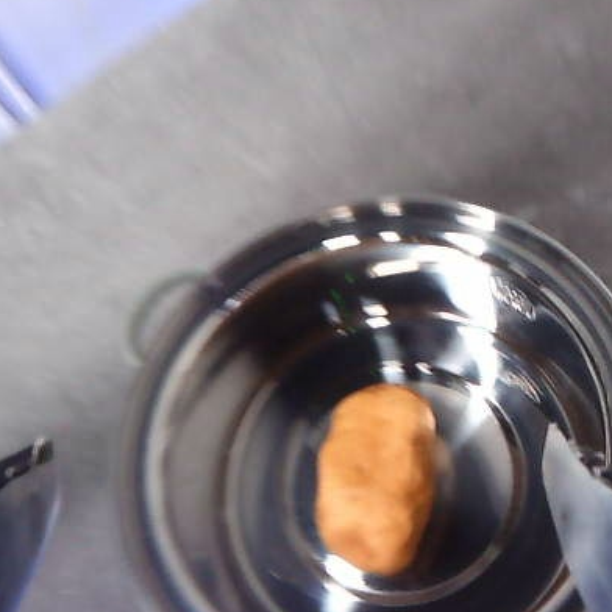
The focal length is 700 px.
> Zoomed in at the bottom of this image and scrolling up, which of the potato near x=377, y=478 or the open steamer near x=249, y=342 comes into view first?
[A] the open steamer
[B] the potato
[B] the potato
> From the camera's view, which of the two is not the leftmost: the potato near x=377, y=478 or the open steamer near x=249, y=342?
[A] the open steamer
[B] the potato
[B] the potato
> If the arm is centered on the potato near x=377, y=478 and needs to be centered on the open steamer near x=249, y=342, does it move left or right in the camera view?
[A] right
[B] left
[B] left
